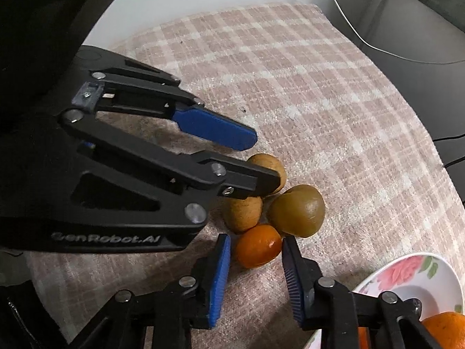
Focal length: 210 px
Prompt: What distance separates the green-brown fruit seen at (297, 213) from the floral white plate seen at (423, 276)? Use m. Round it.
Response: 0.11 m

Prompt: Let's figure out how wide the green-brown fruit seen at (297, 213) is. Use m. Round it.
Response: 0.03 m

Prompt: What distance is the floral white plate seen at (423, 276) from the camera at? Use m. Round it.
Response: 0.11 m

